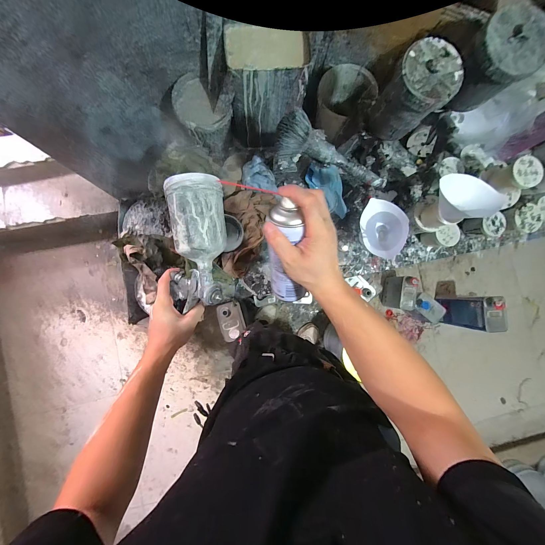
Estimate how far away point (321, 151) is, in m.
0.440
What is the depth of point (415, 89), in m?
0.376
